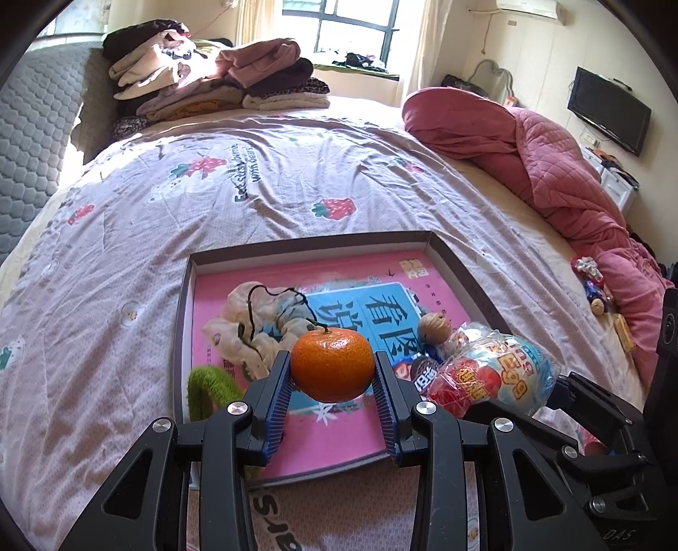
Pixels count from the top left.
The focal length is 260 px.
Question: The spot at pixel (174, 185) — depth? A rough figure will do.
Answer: 38 centimetres

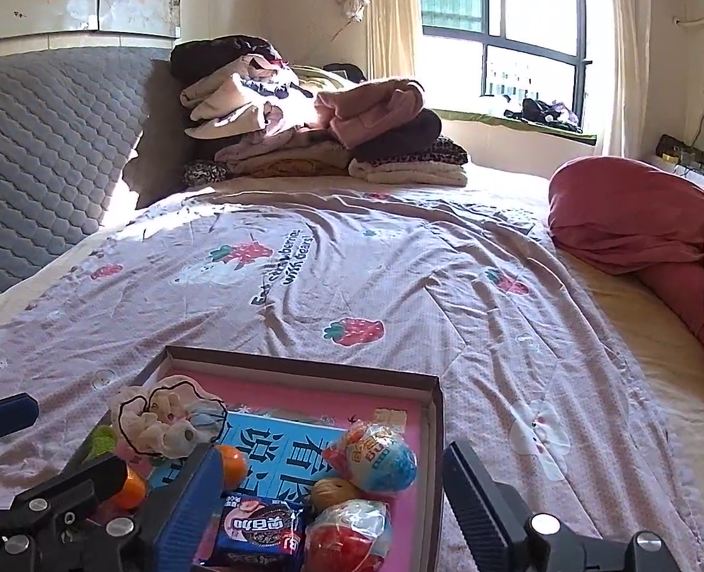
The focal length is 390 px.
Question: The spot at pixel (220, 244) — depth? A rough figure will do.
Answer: 71 centimetres

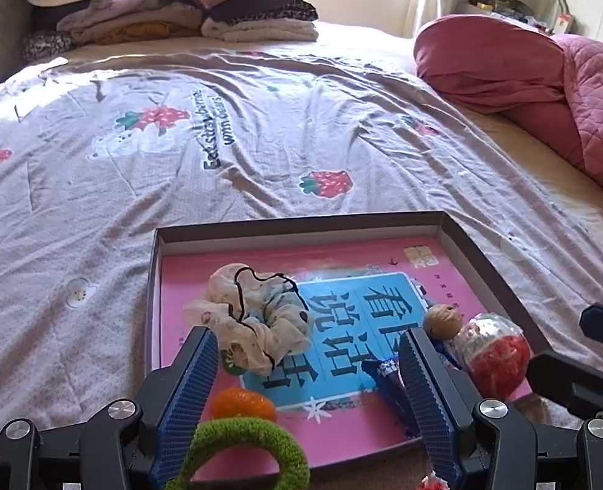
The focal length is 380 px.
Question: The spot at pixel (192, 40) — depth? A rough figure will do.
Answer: 100 centimetres

